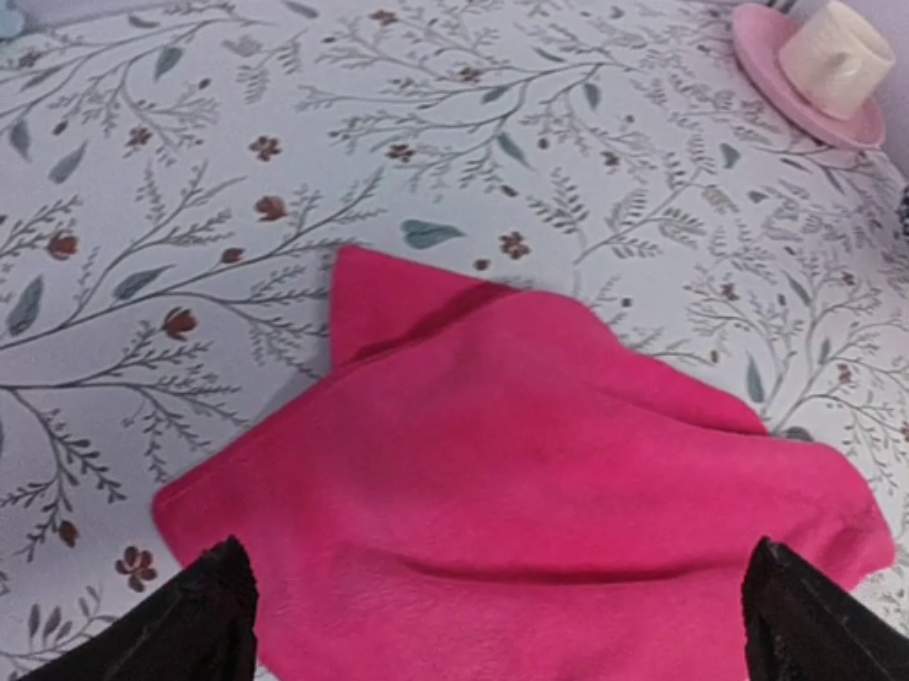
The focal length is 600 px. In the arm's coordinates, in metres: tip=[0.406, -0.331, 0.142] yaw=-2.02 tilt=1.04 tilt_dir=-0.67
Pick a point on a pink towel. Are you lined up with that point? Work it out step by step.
Pink towel: at (506, 515)
Going straight down, the gripper lands at: (382, 595)
Error right in the image ~ 0.047 m
Error up in the image ~ 0.034 m
Image right, in the arm's axes = (cos(yaw), sin(yaw)) = (cos(-2.02), sin(-2.02)) = (-0.434, -0.901)
Image up, in the arm's axes = (-sin(yaw), cos(yaw)) = (0.901, -0.434)
Move = error right * image right + error up * image up = 0.047 * (-0.434, -0.901) + 0.034 * (0.901, -0.434) = (0.010, -0.057) m
Target = tip + move = (0.406, -0.331) + (0.010, -0.057) = (0.416, -0.388) m
Distance to move = sqrt(0.010**2 + (-0.057)**2) = 0.058 m
Lined up (within 0.02 m)? 0.058 >= 0.02, so no
